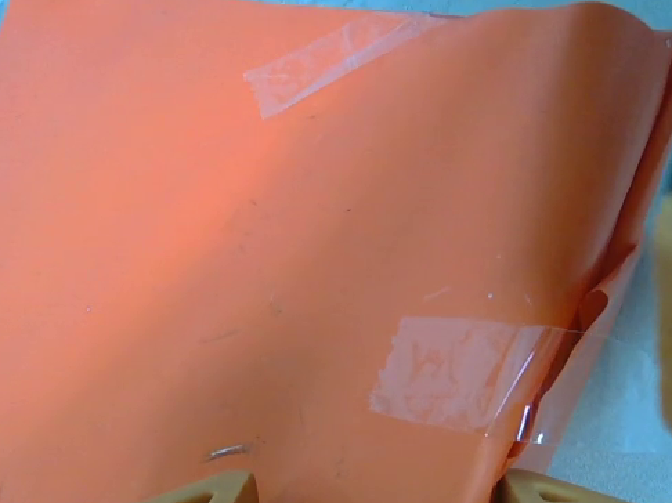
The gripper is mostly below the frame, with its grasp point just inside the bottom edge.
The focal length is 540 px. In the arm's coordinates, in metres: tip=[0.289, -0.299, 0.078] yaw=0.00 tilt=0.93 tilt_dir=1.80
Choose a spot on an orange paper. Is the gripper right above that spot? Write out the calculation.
Orange paper: pixel (311, 239)
Where the gripper would land: (373, 495)
Error right in the picture ≈ -0.010 m
Error up in the picture ≈ 0.048 m
Picture right, in the arm's axes = (cos(yaw), sin(yaw)) = (cos(0.00), sin(0.00)) = (1.000, 0.000)
Picture up, in the arm's axes = (-sin(yaw), cos(yaw)) = (0.000, 1.000)
Move = error right · picture right + error up · picture up = -0.010 · (1.000, 0.000) + 0.048 · (0.000, 1.000) = (-0.010, 0.048) m
Target = tip + move = (0.289, -0.299) + (-0.010, 0.048) = (0.279, -0.251) m
Distance to move = √((-0.010)² + 0.048²) = 0.049 m
Lined up (within 0.02 m)? 0.049 ≥ 0.02, so no
